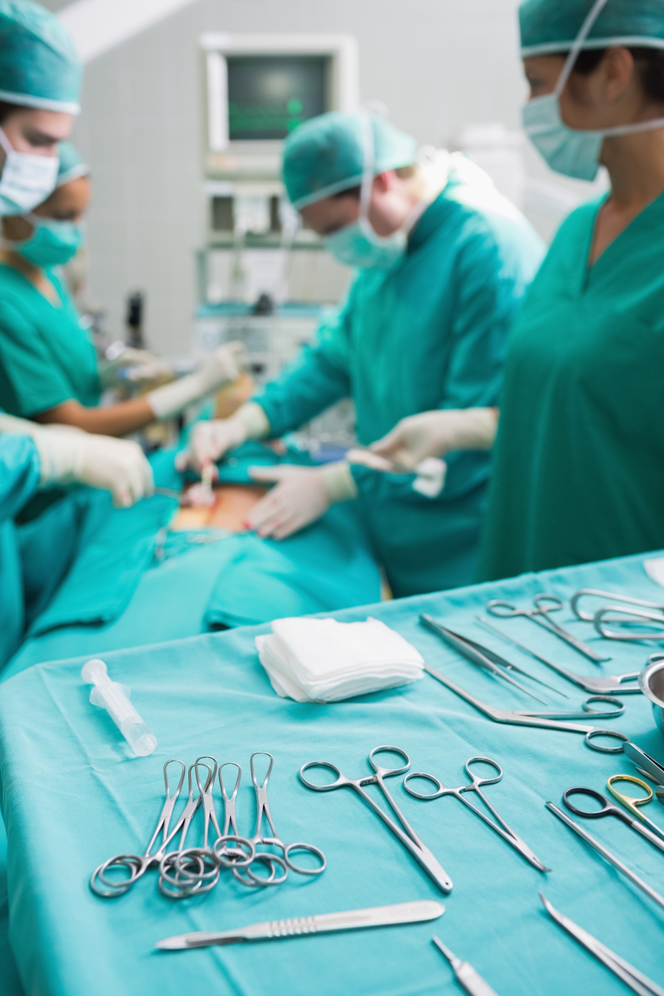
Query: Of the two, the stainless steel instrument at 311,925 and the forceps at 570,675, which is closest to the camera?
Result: The stainless steel instrument
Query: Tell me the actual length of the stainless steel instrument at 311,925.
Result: 16.7 cm
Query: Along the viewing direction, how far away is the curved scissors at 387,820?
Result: 70.9 cm
